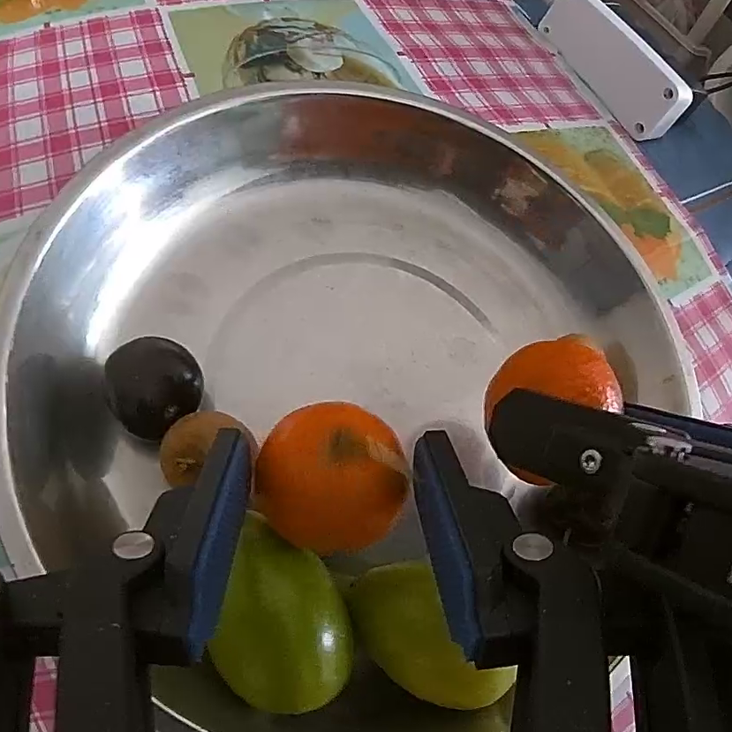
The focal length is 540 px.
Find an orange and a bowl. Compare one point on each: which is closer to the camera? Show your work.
Orange: at (328, 473), depth ~ 10.8 cm
Bowl: at (368, 246), depth ~ 20.5 cm
Compare the depths: 10.8 < 20.5
Closer: orange
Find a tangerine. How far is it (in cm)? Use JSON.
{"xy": [569, 366], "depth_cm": 13.1}
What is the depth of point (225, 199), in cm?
19.3
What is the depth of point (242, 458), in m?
0.110
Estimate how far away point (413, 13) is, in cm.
30.1
